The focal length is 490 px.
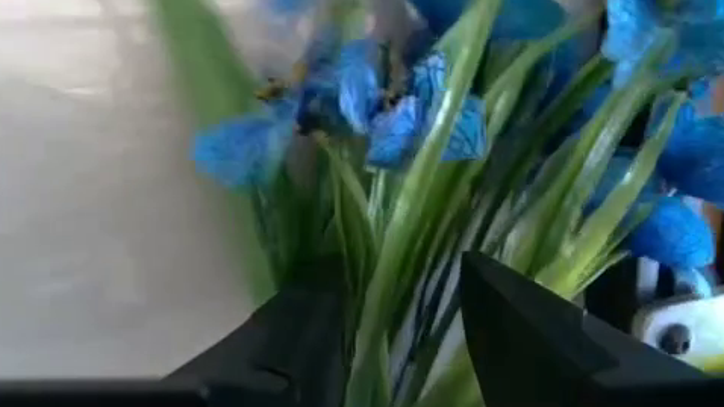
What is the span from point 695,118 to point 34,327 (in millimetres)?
159

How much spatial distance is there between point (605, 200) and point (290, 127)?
0.238 feet

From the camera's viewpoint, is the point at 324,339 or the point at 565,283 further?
the point at 565,283

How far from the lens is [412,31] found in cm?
11.1

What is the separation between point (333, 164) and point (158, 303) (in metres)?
0.056

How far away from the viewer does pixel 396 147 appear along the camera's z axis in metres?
0.101

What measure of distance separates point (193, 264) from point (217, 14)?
0.190ft

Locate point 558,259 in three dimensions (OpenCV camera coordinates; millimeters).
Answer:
(44, 13, 111)

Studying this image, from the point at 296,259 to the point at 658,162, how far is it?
3.43 inches

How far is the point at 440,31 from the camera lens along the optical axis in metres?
0.109

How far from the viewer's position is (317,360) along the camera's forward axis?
0.230ft

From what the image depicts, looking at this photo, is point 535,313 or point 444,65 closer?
point 535,313

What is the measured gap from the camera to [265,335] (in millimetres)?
67

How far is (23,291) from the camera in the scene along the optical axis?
10.9 cm

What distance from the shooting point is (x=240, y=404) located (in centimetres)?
4.2

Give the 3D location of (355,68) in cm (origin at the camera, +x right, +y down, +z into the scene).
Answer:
(-0.1, -2.8, 10.1)

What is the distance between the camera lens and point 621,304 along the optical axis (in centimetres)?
12.5

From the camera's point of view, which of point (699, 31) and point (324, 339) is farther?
point (699, 31)

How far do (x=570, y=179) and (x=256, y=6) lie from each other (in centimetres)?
7.9

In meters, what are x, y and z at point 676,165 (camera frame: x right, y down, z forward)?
(0.074, -0.009, 0.115)

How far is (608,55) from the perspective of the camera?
0.355 ft
